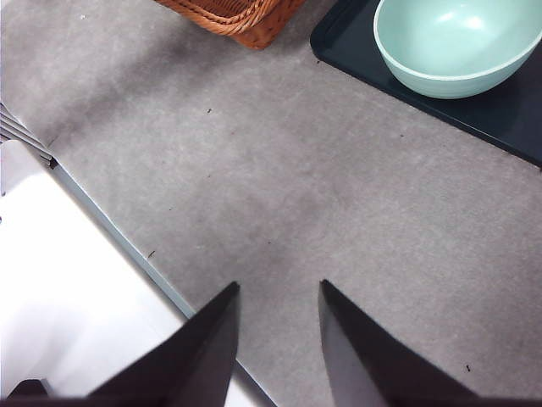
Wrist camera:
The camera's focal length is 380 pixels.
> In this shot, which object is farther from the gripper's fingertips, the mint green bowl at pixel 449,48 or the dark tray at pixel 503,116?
The mint green bowl
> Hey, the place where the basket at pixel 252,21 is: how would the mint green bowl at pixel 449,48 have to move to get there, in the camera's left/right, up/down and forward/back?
Left by 6.8 inches, then up by 1.1 inches, then forward by 0.3 inches
